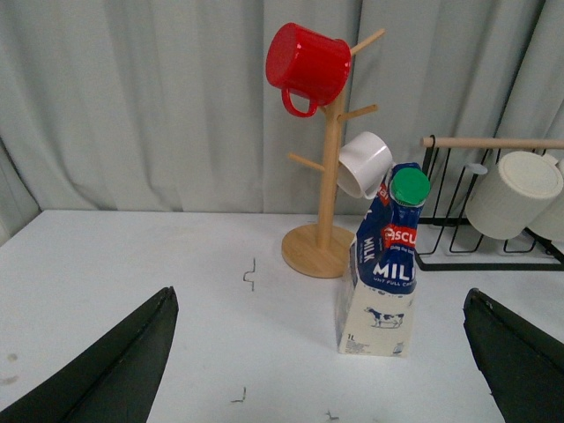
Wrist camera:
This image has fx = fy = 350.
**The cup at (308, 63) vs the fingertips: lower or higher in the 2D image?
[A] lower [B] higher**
[B]

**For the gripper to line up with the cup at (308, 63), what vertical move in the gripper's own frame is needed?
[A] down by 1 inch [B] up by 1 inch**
[B]

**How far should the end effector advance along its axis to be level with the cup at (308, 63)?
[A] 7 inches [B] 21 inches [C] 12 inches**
[C]

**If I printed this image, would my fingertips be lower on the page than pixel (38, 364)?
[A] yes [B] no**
[B]

